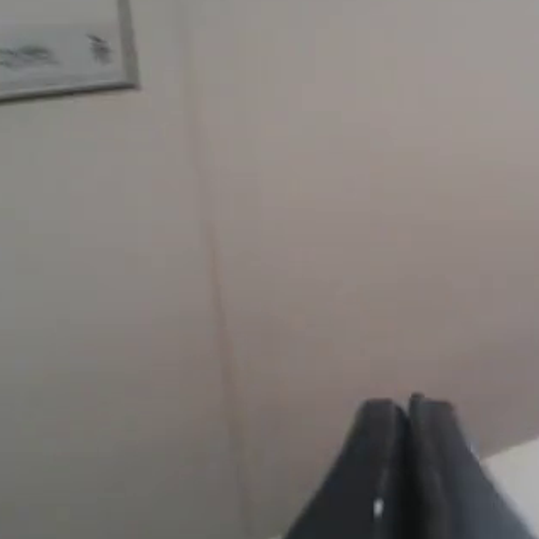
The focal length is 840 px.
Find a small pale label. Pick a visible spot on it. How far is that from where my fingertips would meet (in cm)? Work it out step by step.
Where the fingertips would meet: pixel (406, 460), depth: about 12.0 cm
Small pale label: pixel (19, 60), depth: about 74.0 cm
Ahead = object depth - fingertip depth = 74.0 - 12.0 = 62.0 cm
Right of the fingertips: about -32.9 cm
Down from the fingertips: about -18.6 cm
Total distance = sqrt(ahead^2 + right^2 + down^2) = sqrt(62.0^2 + (-32.9)^2 + (-18.6)^2) = 72.6 cm
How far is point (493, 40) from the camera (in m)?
0.975
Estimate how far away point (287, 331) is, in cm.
91.2
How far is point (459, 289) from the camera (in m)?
1.018
